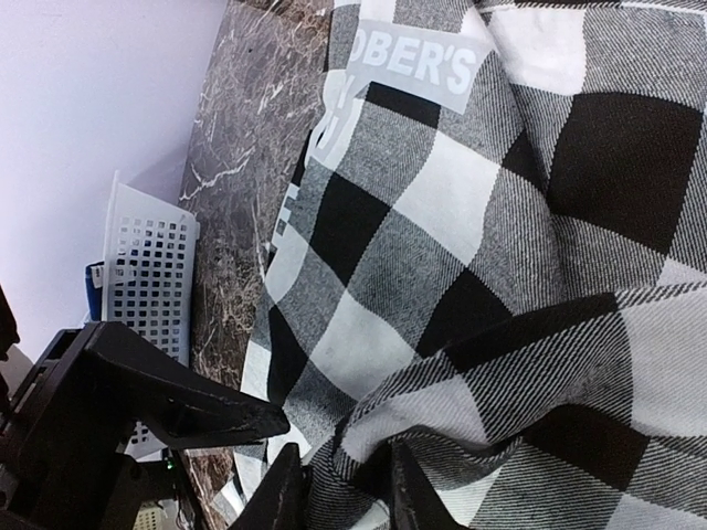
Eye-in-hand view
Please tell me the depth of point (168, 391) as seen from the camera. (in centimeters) I'd estimate 11.3 cm.
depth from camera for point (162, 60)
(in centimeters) Roughly 50.0 cm.
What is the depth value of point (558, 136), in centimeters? Roughly 9.4 cm.
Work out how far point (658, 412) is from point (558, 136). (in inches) ~3.1 in
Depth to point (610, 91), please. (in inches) Depth: 3.2 in.
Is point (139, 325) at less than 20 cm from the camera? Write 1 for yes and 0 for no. 0
